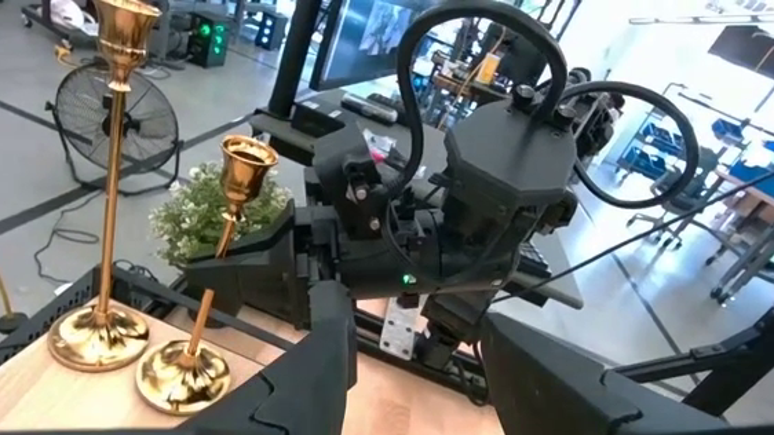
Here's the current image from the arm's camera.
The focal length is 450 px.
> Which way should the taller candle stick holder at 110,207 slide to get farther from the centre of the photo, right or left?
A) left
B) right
A
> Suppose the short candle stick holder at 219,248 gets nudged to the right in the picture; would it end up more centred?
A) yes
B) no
A
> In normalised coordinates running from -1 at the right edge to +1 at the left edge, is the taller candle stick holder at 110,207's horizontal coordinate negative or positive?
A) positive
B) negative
A
